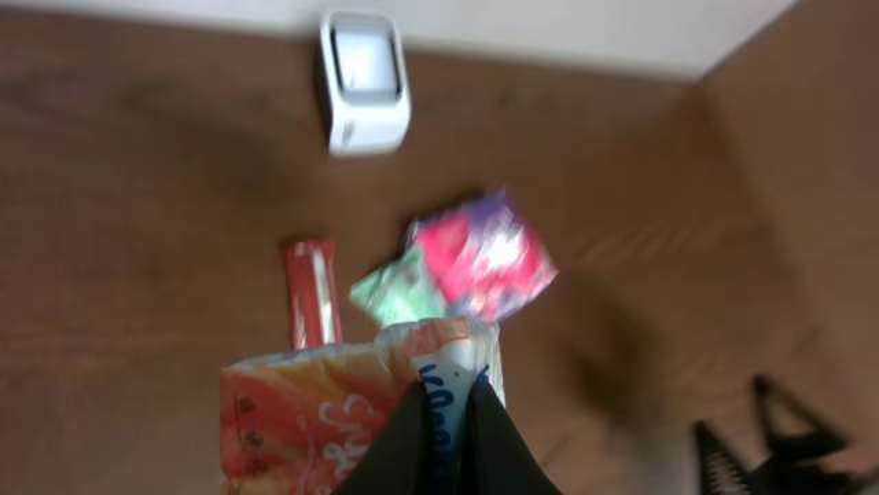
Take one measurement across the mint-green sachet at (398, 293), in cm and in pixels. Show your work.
True size ≈ 7.4 cm
Edge pixels: (364, 309), (430, 280)
Apparent size = sqrt((430 - 364)^2 + (309 - 280)^2) = 72 px
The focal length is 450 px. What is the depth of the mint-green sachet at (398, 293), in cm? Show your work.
Depth = focal length * true size / apparent size = 450 * 7.4 / 72 = 46.2 cm
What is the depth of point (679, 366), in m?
0.602
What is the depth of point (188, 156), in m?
0.433
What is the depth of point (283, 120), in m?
0.487
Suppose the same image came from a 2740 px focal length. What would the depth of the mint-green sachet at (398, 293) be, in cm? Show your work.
Depth = focal length * true size / apparent size = 2740 * 7.4 / 72 = 281.6 cm
